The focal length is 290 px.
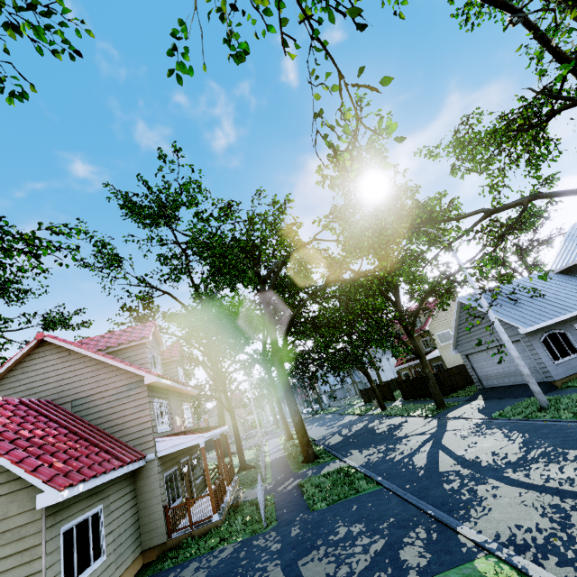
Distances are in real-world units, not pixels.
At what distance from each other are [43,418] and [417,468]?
13637 millimetres

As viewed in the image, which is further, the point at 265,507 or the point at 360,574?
the point at 265,507

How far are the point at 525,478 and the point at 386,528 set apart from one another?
401 centimetres

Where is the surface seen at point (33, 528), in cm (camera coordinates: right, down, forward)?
(-587, 554, 665)

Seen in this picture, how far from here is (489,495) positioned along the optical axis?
7.55 meters

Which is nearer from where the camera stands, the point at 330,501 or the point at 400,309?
the point at 330,501

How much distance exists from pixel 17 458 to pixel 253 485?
12.8 m

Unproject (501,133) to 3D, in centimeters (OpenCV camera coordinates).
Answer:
(794, -576, 1075)

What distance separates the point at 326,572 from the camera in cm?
645

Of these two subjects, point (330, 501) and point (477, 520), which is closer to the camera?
point (477, 520)

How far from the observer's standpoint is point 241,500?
14.1m

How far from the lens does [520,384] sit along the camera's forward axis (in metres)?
17.2

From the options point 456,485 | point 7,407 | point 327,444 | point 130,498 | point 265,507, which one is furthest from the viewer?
point 327,444

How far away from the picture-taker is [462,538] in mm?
6234

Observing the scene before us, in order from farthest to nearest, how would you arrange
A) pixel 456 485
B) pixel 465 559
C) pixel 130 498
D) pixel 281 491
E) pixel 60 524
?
pixel 281 491 → pixel 130 498 → pixel 456 485 → pixel 60 524 → pixel 465 559

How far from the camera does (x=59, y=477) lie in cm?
703

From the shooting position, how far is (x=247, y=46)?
4.81m

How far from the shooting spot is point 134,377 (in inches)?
501

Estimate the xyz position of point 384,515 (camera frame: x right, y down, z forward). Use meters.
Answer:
(2.75, 6.50, 8.27)

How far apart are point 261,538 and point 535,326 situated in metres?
17.0

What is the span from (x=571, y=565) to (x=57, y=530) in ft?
34.6

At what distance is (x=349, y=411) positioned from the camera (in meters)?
41.5

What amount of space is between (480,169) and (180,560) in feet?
61.5
